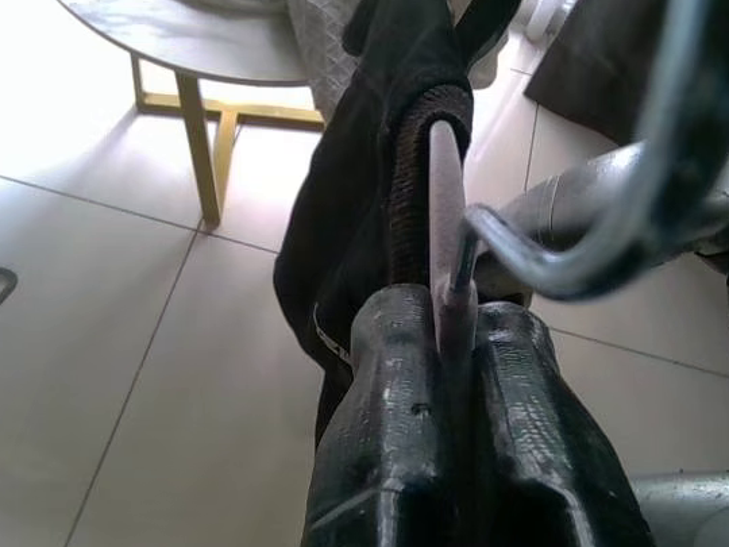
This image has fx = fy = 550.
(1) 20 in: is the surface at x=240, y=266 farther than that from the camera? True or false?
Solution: True
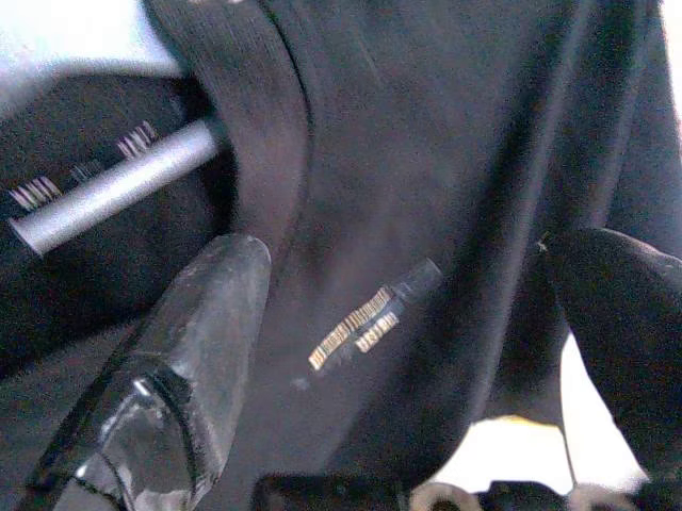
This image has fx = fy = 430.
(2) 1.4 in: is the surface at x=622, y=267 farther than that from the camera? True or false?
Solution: True
